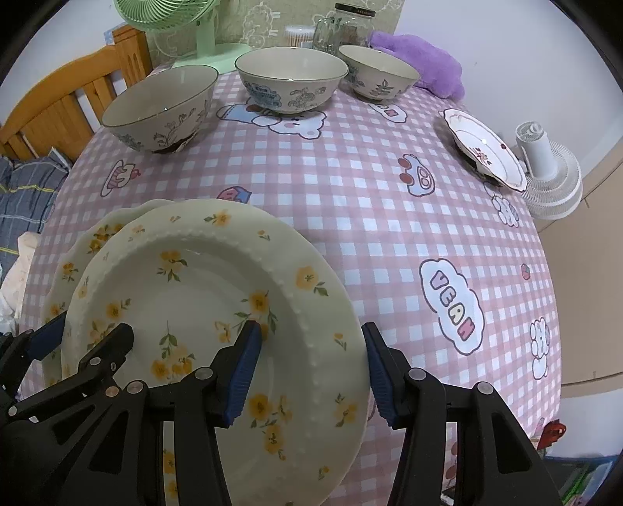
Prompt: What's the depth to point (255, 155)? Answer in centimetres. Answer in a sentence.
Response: In camera coordinates, point (255, 155) has a depth of 21.4 centimetres.

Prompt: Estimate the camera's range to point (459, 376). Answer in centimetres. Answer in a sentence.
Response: The range from the camera to point (459, 376) is 16.1 centimetres.

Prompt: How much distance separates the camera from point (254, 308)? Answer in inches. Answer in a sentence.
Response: Along the camera's viewing axis, point (254, 308) is 5.0 inches out.

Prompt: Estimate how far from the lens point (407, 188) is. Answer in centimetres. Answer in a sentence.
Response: The camera is separated from point (407, 188) by 22.5 centimetres.

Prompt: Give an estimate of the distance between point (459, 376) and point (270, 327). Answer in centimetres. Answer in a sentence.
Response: The 3D distance between point (459, 376) and point (270, 327) comes to 16.7 centimetres.

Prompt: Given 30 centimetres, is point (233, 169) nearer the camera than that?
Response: Yes

